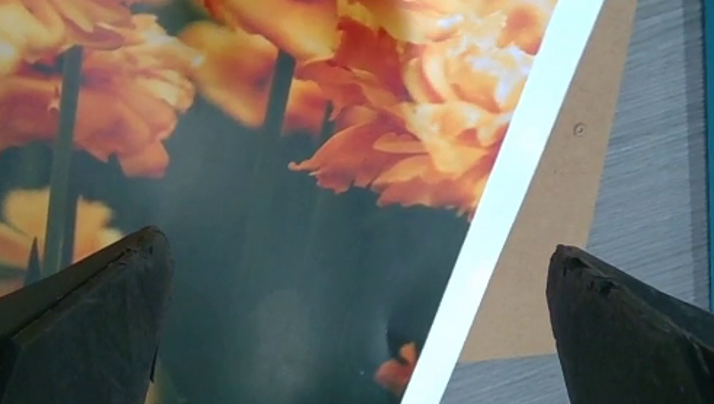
[INFO] pixel <557, 38> distance to camera: 216 millimetres
[INFO] pixel <236, 215> depth from viewpoint: 237 millimetres
[INFO] pixel <415, 207> camera distance: 244 millimetres
[INFO] pixel <226, 377> distance from lens: 273 millimetres
[INFO] lens-to-pixel <329, 352> distance: 274 millimetres
[INFO] Euclidean distance pixel <236, 215> to pixel <226, 377>: 79 millimetres
[INFO] line length pixel <415, 207> to pixel <557, 38>: 81 millimetres
[INFO] distance from camera to pixel <541, 215>: 254 millimetres
